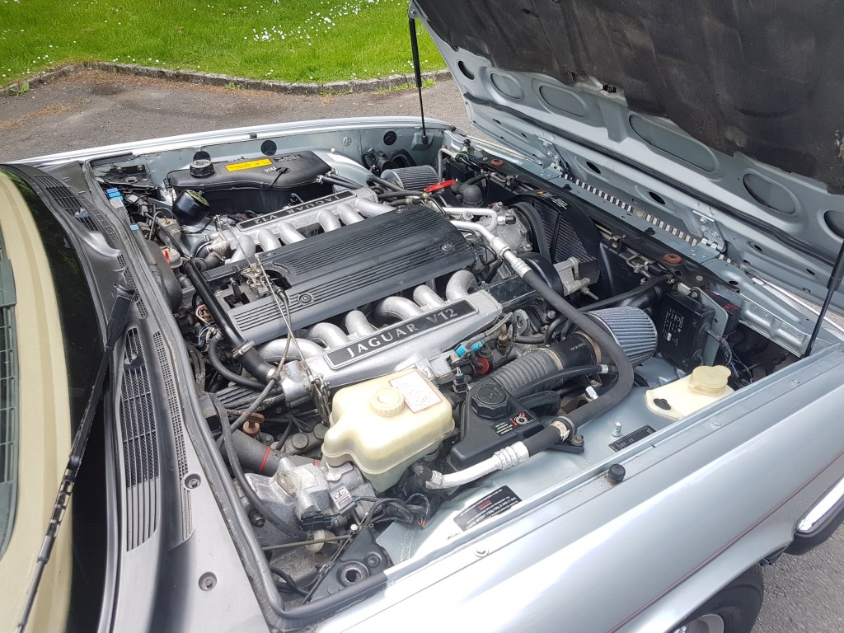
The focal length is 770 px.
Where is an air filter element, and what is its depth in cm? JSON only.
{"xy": [629, 330], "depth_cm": 142.2}
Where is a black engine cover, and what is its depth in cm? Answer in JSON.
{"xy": [349, 269], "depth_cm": 146.7}
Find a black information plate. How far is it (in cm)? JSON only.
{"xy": [398, 333], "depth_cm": 134.4}
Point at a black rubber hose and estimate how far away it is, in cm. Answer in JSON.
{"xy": [604, 346], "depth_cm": 132.0}
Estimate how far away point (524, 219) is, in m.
1.72
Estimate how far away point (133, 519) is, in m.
0.97
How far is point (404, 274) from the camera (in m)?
1.48
